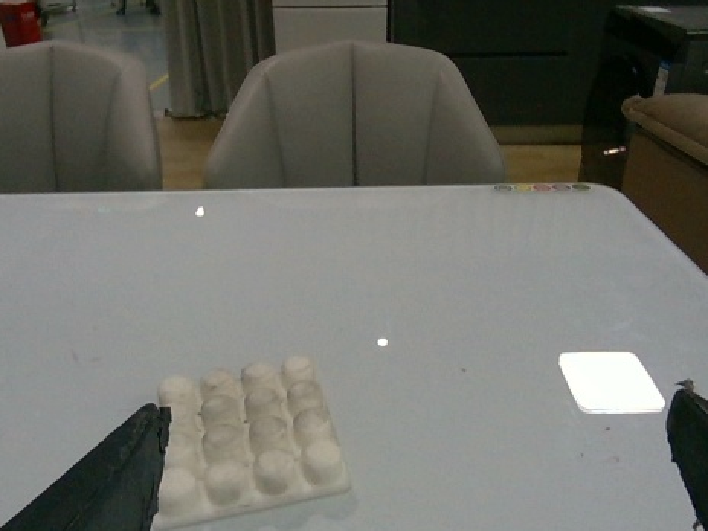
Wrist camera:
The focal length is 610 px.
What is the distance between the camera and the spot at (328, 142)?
about 1.022 meters
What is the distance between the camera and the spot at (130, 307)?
about 0.620 meters
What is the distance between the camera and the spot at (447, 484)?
about 0.421 meters
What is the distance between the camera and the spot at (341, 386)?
about 0.510 meters
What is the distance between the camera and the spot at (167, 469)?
about 0.424 meters
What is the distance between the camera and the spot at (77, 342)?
about 0.563 meters
